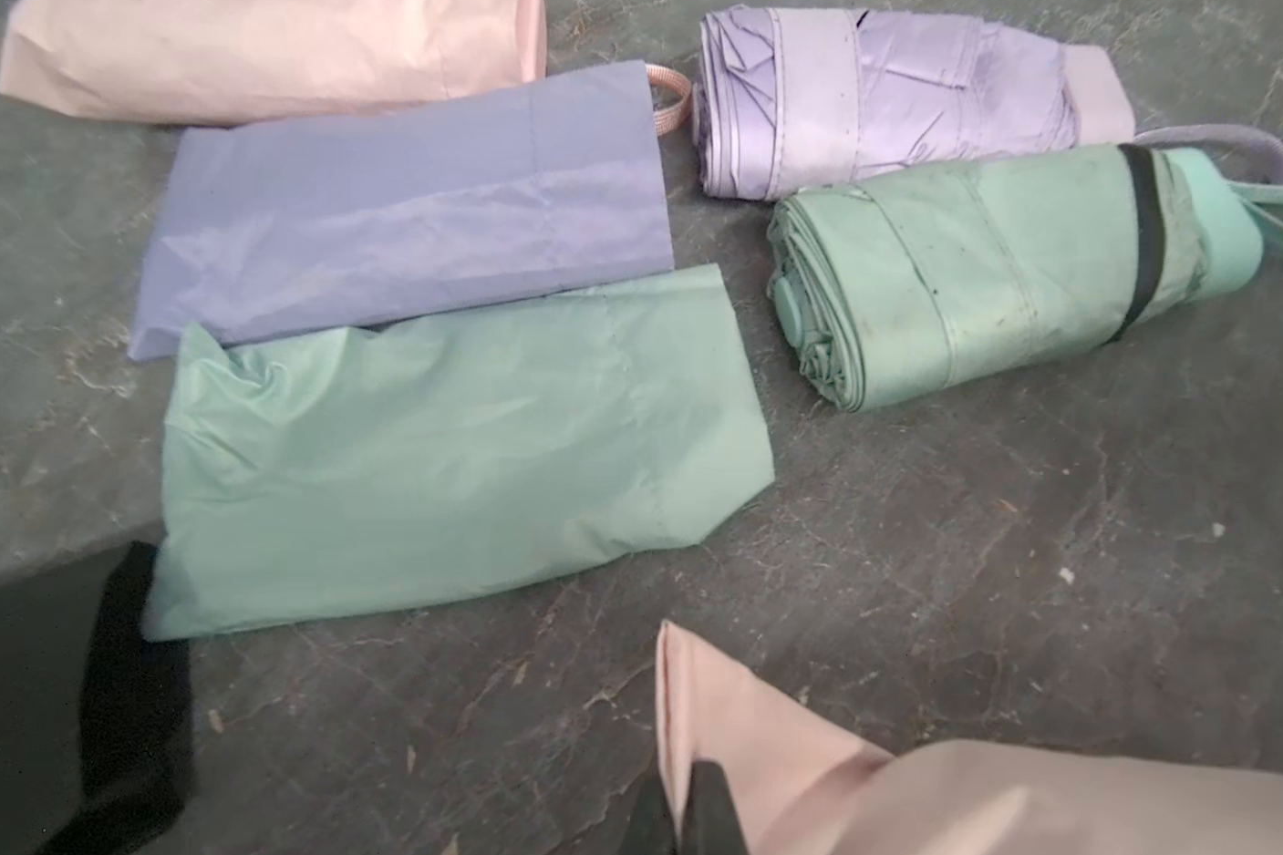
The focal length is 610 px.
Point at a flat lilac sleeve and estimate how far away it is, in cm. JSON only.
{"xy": [406, 210], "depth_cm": 18.8}
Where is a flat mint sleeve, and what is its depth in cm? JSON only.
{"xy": [453, 466], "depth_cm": 18.3}
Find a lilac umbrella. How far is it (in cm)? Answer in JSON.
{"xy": [891, 97], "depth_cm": 20.9}
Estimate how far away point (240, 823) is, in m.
0.154
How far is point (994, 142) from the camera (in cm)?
21.1
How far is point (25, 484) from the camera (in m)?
0.186
